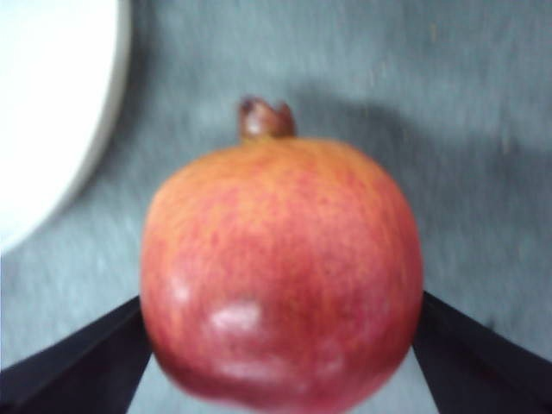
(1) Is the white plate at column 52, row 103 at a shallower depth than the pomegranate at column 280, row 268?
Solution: Nope
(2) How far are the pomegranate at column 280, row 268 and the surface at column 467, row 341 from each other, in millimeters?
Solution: 48 millimeters
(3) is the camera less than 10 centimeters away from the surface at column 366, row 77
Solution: Nope
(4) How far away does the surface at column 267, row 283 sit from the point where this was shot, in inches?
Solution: 3.1 inches
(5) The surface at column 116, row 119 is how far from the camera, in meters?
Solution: 0.169 meters
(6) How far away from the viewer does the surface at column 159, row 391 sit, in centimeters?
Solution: 17.2 centimeters
